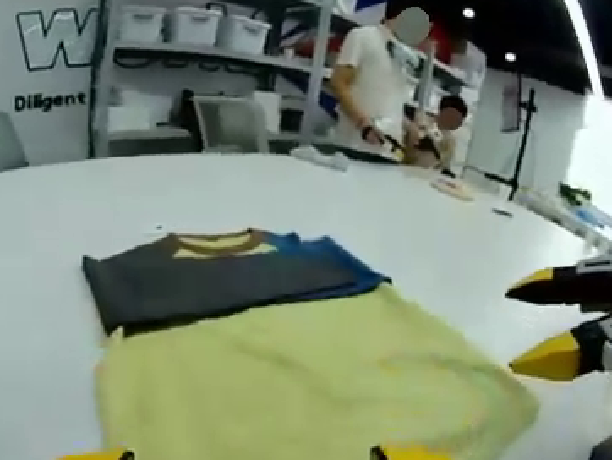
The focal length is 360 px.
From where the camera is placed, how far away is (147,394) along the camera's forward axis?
0.21 metres

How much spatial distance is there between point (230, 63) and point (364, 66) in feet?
5.23

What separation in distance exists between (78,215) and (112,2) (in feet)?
5.63

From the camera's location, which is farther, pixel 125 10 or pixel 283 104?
pixel 283 104

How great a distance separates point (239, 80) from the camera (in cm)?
283.9

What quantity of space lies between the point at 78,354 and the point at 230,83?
9.608 ft

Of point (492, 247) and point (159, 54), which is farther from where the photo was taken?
point (159, 54)

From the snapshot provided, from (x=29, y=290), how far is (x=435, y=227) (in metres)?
0.77

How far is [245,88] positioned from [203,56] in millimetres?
690

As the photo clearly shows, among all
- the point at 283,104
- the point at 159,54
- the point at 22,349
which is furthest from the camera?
the point at 283,104

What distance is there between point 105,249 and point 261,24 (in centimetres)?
222.6

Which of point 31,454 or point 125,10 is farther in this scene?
point 125,10

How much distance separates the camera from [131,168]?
82.2cm

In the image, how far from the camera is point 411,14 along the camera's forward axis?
1454 mm

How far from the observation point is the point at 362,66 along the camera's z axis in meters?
1.54

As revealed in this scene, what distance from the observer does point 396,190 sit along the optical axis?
3.643ft

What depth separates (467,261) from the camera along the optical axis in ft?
2.02

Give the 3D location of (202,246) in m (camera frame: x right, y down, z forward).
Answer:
(-0.133, 0.019, 0.447)

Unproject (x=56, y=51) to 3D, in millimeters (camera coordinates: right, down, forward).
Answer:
(-1602, -1325, 1799)

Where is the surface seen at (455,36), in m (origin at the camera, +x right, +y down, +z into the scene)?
(2.171, -2.802, 4.251)

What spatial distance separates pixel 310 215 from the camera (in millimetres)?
664

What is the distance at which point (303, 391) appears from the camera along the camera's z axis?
247mm

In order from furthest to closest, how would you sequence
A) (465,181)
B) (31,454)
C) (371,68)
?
1. (465,181)
2. (371,68)
3. (31,454)
